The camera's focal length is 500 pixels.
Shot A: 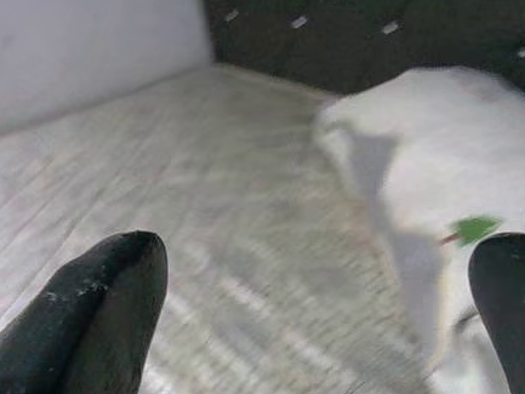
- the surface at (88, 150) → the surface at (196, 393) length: 73 centimetres
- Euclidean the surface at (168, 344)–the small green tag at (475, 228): 37 centimetres
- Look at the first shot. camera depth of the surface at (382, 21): 100 centimetres
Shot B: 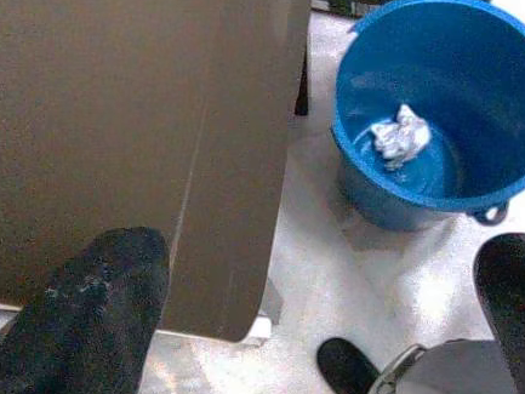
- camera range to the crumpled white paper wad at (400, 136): 75 centimetres
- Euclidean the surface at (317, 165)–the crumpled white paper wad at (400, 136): 14 centimetres
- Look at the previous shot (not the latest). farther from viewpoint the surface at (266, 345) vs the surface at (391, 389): the surface at (266, 345)
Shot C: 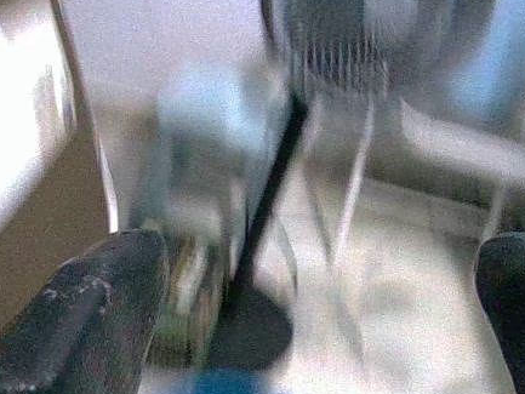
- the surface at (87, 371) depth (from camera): 6 centimetres
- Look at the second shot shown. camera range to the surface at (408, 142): 74 centimetres
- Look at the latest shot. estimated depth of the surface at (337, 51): 54 centimetres
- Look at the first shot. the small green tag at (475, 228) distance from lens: 48 centimetres
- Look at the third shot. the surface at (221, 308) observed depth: 88 centimetres
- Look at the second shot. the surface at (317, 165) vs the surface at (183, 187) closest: the surface at (183, 187)
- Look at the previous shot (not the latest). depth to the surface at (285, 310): 69 centimetres
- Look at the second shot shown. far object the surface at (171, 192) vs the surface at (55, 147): the surface at (171, 192)
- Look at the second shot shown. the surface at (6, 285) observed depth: 10 centimetres
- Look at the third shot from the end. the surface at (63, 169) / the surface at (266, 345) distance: 67 centimetres
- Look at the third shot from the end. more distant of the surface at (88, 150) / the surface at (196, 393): the surface at (88, 150)
